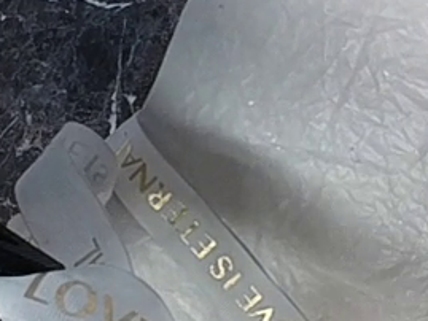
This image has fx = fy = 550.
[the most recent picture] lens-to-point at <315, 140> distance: 7 inches
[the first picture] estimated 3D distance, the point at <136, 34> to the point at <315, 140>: 10 inches
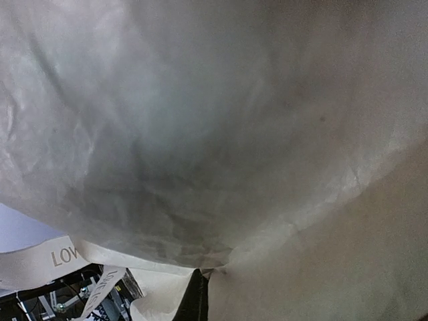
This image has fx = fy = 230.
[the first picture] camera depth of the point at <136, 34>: 16 inches
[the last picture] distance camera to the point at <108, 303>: 27 inches
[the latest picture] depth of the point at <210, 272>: 4 inches
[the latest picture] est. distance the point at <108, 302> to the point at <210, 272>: 33 inches
